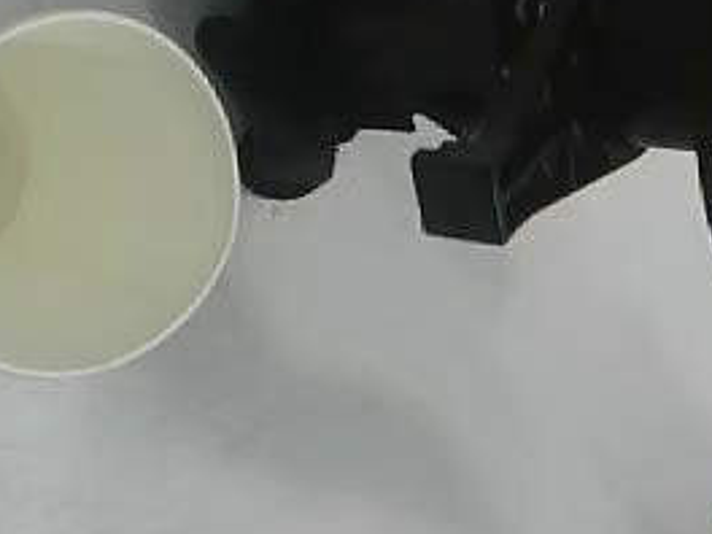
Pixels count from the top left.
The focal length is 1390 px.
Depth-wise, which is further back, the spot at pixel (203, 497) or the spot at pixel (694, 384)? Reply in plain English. Looks like the spot at pixel (694, 384).
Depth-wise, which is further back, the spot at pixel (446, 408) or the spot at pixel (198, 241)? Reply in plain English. Looks like the spot at pixel (446, 408).
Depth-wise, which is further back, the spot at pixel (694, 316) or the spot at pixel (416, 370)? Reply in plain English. Looks like the spot at pixel (694, 316).
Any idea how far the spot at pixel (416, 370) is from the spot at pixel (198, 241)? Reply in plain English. Close to 160 millimeters.
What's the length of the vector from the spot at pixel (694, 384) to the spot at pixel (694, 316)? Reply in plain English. About 26 millimeters.
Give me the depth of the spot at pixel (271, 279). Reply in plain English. Roughly 386 millimeters from the viewpoint.
